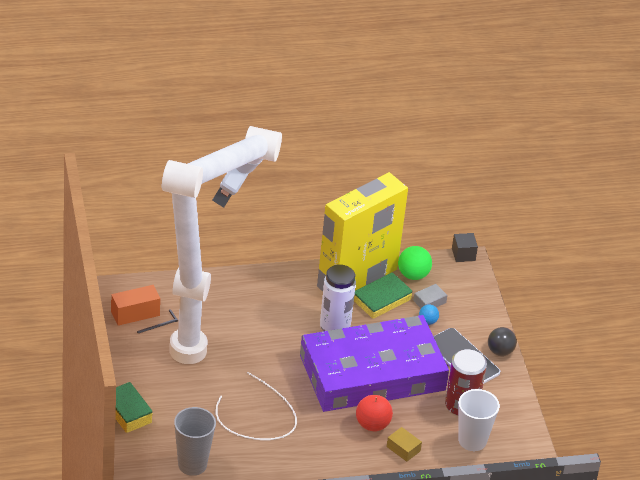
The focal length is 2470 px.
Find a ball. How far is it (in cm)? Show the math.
Pixel: (502, 341)
Endpoints: (488, 341), (516, 341)
Size in pixels = 516 − 488 = 28 px
Physical size ≈ 5.4 cm
Depth = focal length × physical size / size in pixels = 2470 × 5.4 / 28 = 476.4 cm
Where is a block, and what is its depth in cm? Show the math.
Pixel: (135, 305)
Endpoints: (111, 310), (159, 299)
Size in pixels = √((159 − 111)² + (310 − 299)²) = 49 px
Physical size ≈ 9.7 cm
Depth = focal length × physical size / size in pixels = 2470 × 9.7 / 49 = 489.0 cm
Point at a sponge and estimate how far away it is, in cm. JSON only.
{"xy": [382, 295], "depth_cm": 487.2}
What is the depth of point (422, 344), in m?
4.736
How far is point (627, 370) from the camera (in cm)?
588.2
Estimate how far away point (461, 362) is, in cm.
461.7
